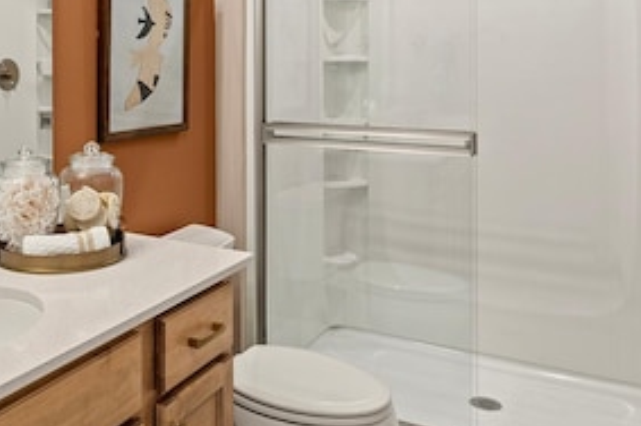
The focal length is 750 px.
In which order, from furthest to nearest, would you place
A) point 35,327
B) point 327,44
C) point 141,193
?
point 327,44 > point 141,193 > point 35,327

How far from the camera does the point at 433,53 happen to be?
108 inches

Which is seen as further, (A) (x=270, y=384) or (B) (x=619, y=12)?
(B) (x=619, y=12)

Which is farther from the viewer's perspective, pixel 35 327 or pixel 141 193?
pixel 141 193

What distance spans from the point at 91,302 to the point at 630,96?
93.8 inches

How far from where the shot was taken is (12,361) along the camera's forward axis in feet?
3.58

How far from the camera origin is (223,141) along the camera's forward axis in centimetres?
285

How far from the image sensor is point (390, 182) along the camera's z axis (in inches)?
115

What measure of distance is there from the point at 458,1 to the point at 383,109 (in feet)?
1.50

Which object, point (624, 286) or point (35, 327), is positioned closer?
point (35, 327)

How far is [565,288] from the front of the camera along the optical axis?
3238 mm

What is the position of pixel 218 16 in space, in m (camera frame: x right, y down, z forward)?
(-0.39, -0.75, 2.78)

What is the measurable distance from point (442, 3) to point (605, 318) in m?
1.41

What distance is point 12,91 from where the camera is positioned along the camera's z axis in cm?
183

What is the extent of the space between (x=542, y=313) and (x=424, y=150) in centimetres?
96

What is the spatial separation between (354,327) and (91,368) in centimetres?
189

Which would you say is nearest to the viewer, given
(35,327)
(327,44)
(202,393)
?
(35,327)

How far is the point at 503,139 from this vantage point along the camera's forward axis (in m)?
3.25

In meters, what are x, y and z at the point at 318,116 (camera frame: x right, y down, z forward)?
(-0.02, -0.37, 2.87)

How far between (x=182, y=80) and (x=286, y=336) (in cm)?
112

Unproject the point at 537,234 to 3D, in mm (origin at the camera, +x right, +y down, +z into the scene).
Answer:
(857, 79, 3248)

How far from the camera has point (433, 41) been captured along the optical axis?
9.05ft

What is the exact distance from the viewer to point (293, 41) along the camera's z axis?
2.87 m
